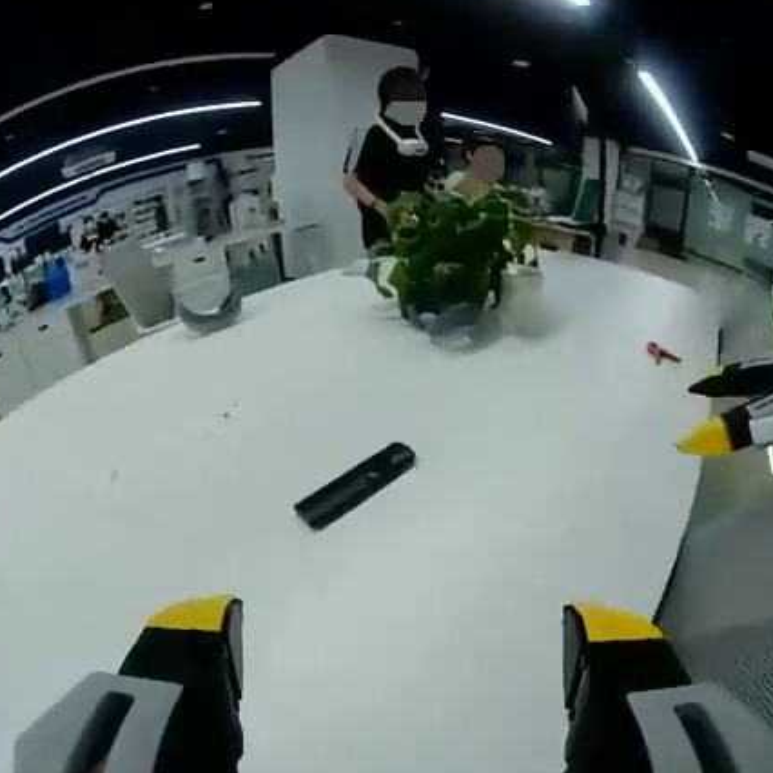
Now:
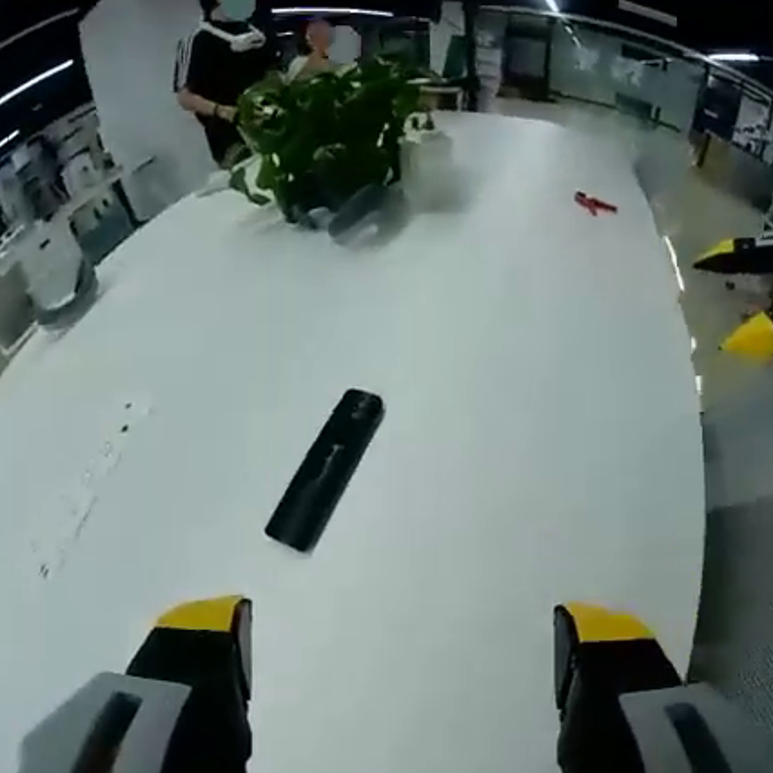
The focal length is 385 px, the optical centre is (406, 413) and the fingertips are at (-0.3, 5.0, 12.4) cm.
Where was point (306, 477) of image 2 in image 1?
[339, 485]
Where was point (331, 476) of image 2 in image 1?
[359, 490]
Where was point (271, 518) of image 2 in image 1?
[303, 499]
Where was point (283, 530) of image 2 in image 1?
[308, 510]
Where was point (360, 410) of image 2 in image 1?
[398, 458]
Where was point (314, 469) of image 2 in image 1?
[348, 481]
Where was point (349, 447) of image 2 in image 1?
[381, 476]
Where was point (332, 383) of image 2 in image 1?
[387, 435]
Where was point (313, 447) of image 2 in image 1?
[354, 468]
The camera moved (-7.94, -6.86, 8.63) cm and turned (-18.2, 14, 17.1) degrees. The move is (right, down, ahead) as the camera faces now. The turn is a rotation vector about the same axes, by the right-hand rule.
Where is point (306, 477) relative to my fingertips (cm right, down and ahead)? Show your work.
Match in image 1: (339, 485)
Lens distortion: small
With the camera's turn undone = (339, 485) rotated by (18.2, -14, -17.1) degrees = (246, 396)
Shift in y = 396 - 477 = -81 px
Pixels from centre = 396 - 413 = -17 px
Depth = (focal length * move down - pixels from centre * move ahead) / shift = (385 * (-6.86) - (-17) * 8.63) / (-81) = (-2641.1 - (-146.71)) / (-81) = -2494.39 / (-81) = 30.8 cm
Right of the camera ≈ -8.3 cm
Down from the camera ≈ 5.3 cm
From the fingertips = (right, down, depth) - fingertips = (-8.3, 5.3, 30.8) - (-0.3, 5.0, 12.4) = (-8.0, 0.3, 18.4) cm
If I closed now, would that point be between the fingertips? no
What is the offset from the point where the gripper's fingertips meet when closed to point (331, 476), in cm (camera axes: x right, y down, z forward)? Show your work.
Match in image 1: (359, 490)
Lens distortion: small
With the camera's turn undone = (359, 490) rotated by (18.2, -14, -17.1) degrees = (269, 394)
Shift in y = 394 - 476 = -82 px
Pixels from centre = 394 - 413 = -19 px
Depth = (focal length * move down - pixels from centre * move ahead) / shift = (385 * (-6.86) - (-19) * 8.63) / (-82) = (-2641.1 - (-163.97)) / (-82) = -2477.13 / (-82) = 30.2 cm
Right of the camera ≈ -6.1 cm
Down from the camera ≈ 5.1 cm
From the fingertips = (right, down, depth) - fingertips = (-6.1, 5.1, 30.2) - (-0.3, 5.0, 12.4) = (-5.8, 0.1, 17.8) cm
If I closed now, would that point be between the fingertips? no
